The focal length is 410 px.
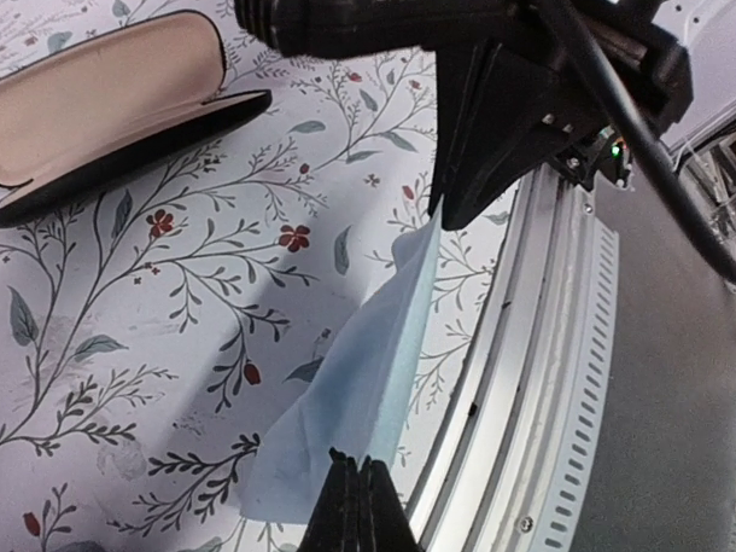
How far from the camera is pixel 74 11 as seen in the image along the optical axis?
21.8 centimetres

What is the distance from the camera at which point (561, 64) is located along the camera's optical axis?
9.9 centimetres

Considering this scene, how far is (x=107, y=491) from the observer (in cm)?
13.9

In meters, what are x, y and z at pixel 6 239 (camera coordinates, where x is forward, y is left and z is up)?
(0.155, 0.187, 0.018)

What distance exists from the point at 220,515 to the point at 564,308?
26.1 cm

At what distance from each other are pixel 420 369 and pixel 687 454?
31.6 cm

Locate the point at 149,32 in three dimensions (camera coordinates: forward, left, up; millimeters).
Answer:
(186, 127, 141)

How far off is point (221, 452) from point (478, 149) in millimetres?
164

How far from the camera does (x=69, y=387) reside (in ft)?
0.49

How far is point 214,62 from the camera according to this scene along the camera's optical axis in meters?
0.22

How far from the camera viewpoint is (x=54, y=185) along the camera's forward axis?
13.1 centimetres

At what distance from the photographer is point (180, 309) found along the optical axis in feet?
0.60

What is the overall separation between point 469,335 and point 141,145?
0.672ft

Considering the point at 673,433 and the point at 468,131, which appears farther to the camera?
the point at 673,433

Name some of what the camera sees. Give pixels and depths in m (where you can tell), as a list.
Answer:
- metal rail (517, 384): 0.243 m
- pale blue cleaning cloth (349, 384)

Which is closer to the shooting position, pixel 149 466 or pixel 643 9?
pixel 643 9

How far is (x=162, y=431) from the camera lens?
15.9 centimetres

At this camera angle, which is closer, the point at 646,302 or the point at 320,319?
the point at 320,319
